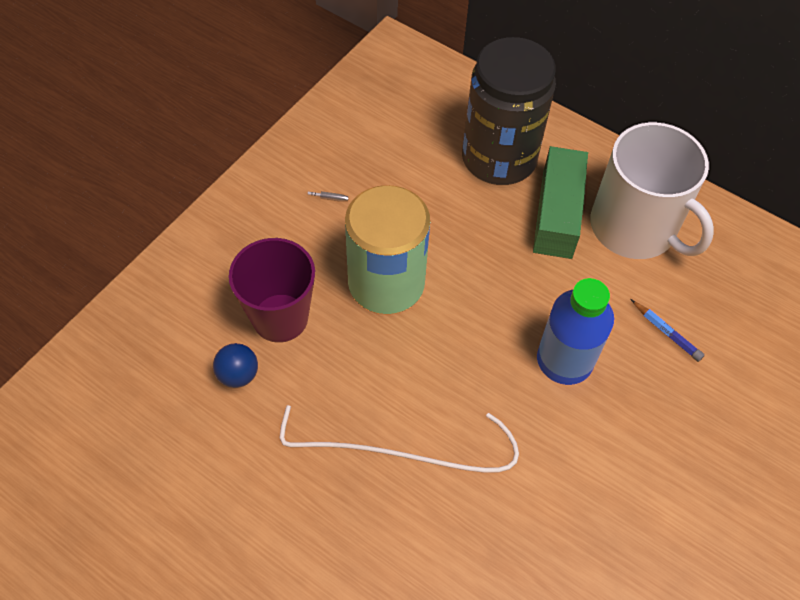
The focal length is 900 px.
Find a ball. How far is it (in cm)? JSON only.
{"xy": [235, 365], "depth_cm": 78.3}
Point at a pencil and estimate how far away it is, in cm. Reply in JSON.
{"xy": [670, 332], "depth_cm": 84.2}
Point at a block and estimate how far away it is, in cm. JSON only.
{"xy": [561, 203], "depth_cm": 87.5}
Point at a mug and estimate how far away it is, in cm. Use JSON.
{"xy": [643, 212], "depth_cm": 83.1}
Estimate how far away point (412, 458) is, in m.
0.780
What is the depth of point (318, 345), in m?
0.837
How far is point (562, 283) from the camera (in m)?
0.877
